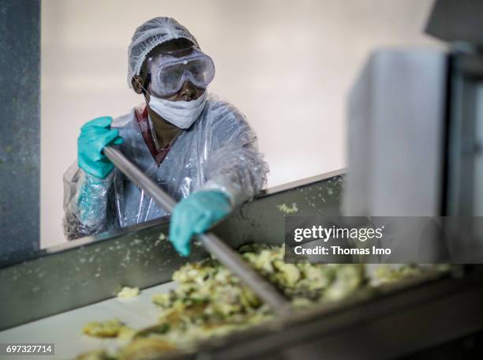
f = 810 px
The longest side of the white face mask at [178, 110] is approximately 19 cm.
Edge to edge, the green rubber glove at [196, 217] spans 10 cm.
